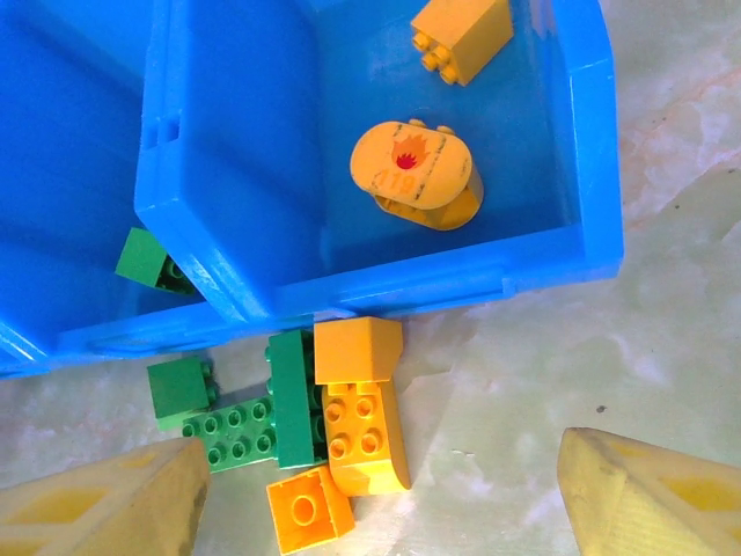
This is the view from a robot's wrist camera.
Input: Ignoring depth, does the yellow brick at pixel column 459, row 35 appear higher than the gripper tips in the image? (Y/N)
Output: Y
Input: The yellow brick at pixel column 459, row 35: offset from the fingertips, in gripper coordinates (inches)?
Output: Right by 1.6 inches, then up by 3.5 inches, then forward by 7.2 inches
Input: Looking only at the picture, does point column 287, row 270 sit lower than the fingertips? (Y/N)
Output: N
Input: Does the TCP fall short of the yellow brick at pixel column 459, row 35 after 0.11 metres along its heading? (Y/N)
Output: Y
